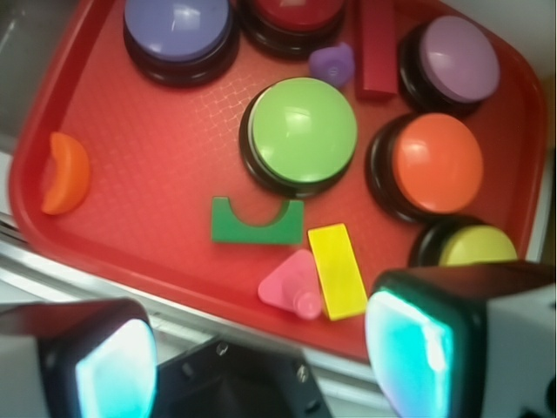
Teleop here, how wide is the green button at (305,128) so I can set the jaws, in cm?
7.0 cm or so.
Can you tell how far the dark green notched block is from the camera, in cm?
Roughly 19.0 cm from the viewpoint.
